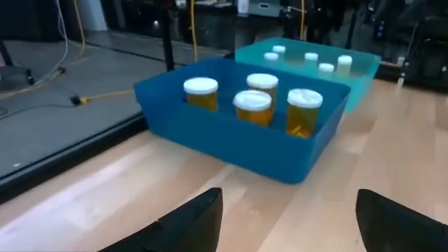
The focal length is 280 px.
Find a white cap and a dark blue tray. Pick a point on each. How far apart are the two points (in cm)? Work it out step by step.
White cap: pixel (302, 98), depth ≈ 35.3 cm
Dark blue tray: pixel (278, 155), depth ≈ 29.6 cm
Difference in the image plane ≈ 8.2 cm
Depth difference = 35.3 - 29.6 = 5.7 cm
Straight-line distance = sqrt(difference in the image plane^2 + depth difference^2) = sqrt(8.2^2 + 5.7^2) = 10.0 cm
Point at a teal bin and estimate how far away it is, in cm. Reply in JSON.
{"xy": [250, 54], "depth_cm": 56.0}
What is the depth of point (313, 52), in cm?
61.0
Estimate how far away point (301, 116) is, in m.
0.36
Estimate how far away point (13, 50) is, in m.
3.22
